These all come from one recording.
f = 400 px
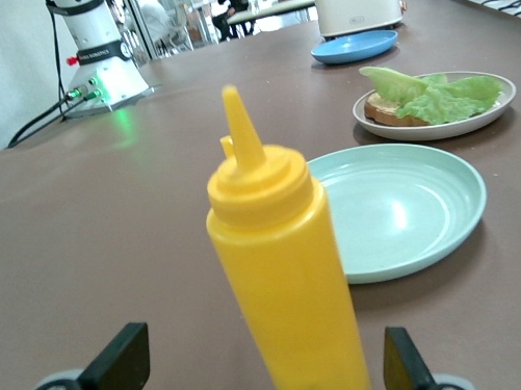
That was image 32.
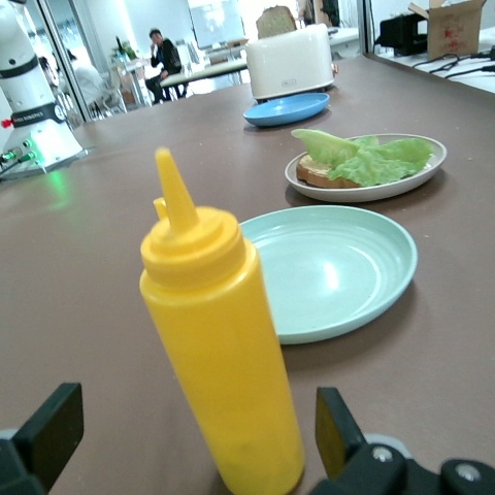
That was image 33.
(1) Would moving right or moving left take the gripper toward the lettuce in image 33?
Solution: right
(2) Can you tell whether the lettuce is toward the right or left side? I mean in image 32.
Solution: right
